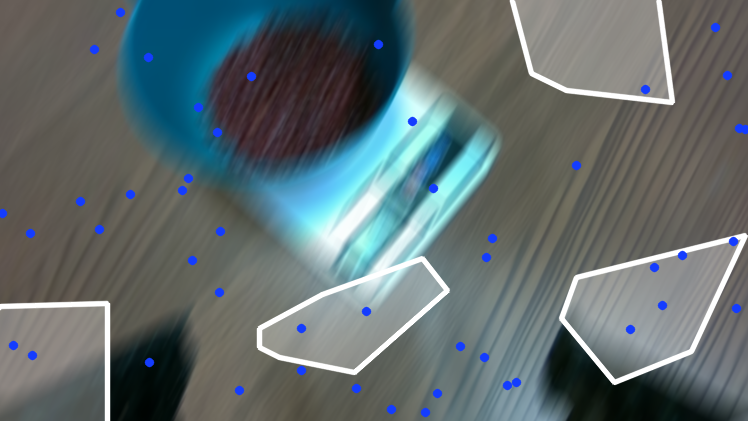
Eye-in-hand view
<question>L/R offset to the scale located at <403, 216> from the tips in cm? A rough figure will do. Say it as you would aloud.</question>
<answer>right: two centimetres</answer>
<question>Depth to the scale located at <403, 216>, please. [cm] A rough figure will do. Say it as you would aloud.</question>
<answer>twenty-eight centimetres</answer>
